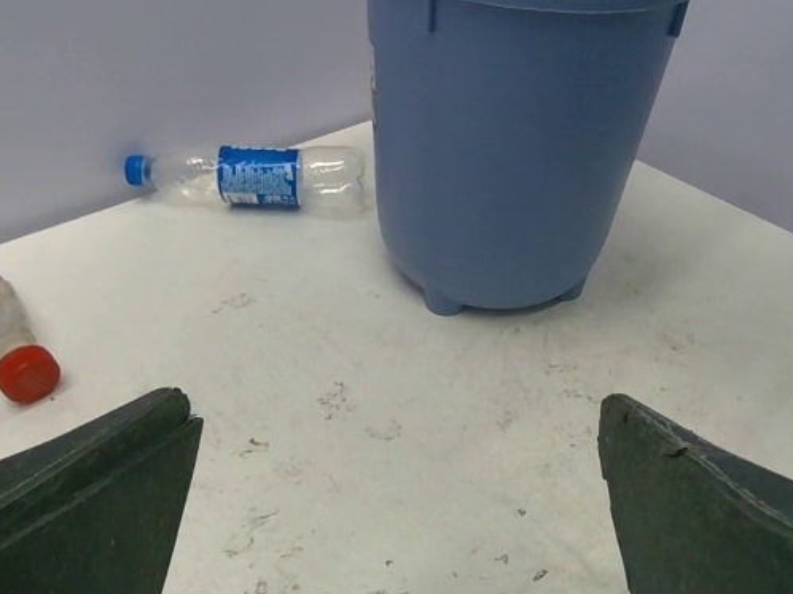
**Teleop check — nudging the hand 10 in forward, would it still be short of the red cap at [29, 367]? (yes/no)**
No

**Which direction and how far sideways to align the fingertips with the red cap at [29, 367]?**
My estimate is 26.9 cm left.

